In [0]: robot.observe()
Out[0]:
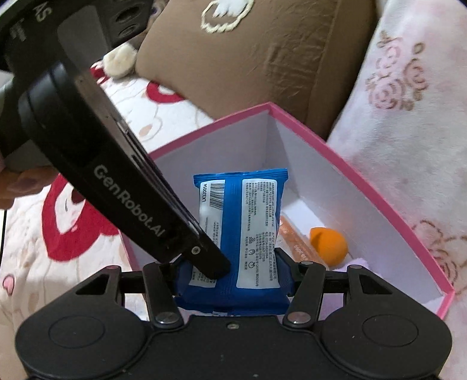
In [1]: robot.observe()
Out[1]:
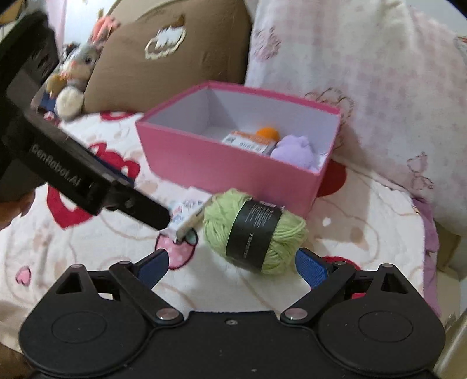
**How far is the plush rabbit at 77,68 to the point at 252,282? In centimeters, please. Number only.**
93.7

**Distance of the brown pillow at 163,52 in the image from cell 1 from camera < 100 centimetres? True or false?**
true

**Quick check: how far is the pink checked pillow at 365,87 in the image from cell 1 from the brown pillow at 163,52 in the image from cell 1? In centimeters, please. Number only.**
45.5

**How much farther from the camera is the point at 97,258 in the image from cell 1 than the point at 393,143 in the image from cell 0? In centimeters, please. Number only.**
10.4

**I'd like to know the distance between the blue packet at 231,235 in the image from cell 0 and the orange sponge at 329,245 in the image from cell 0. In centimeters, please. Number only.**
13.2

